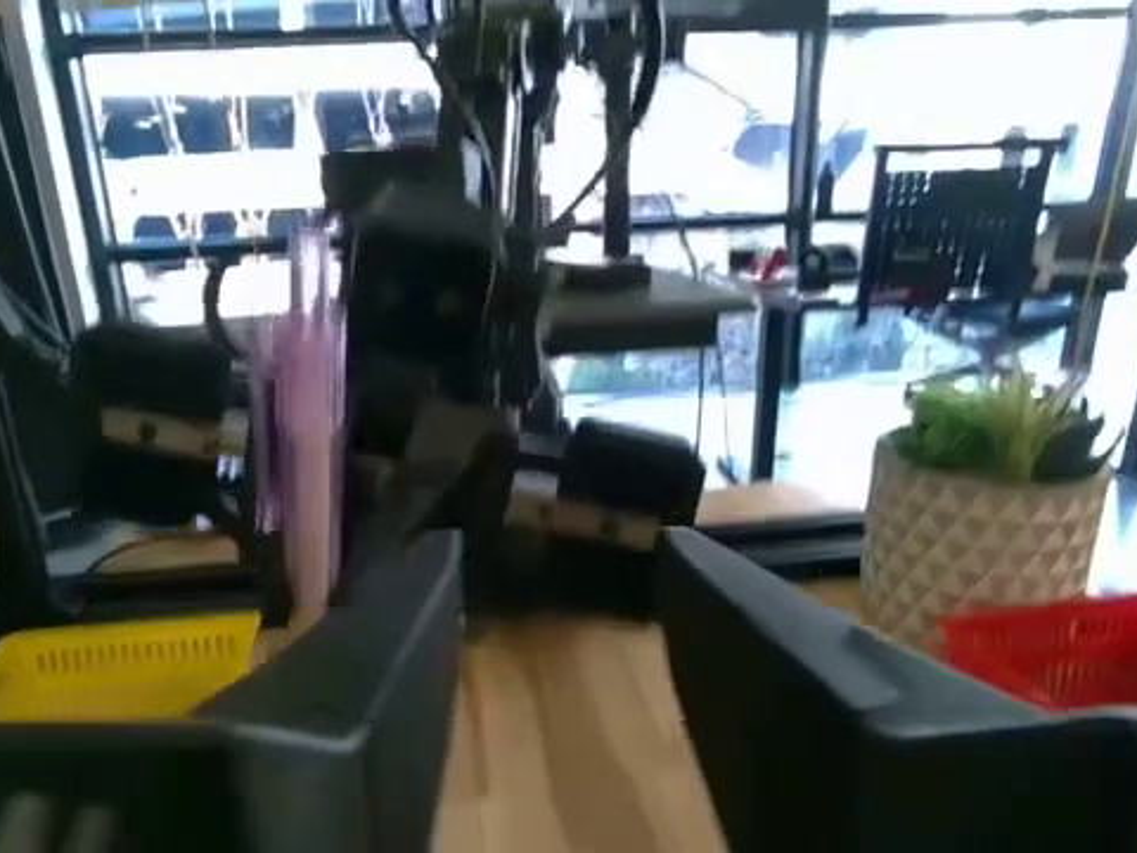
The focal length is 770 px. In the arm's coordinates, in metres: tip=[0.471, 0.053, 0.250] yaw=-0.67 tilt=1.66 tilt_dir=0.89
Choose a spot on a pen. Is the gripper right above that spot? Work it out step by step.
Pen: pixel (299, 439)
Going straight down, the gripper lands: below the image
Gap right in the image: about -0.063 m
Gap up in the image: about 0.097 m
Image right, in the arm's axes = (cos(yaw), sin(yaw)) = (cos(-0.67), sin(-0.67)) = (0.784, -0.621)
Image up, in the arm's axes = (-sin(yaw), cos(yaw)) = (0.621, 0.784)
Move = gap right * image right + gap up * image up = -0.063 * (0.784, -0.621) + 0.097 * (0.621, 0.784) = (0.011, 0.115) m
New position = tip + move = (0.471, 0.053) + (0.011, 0.115) = (0.482, 0.168) m
Length of the move = sqrt(0.011^2 + 0.115^2) = 0.116 m
Lined up (within 0.02 m)? 0.116 >= 0.02, so no
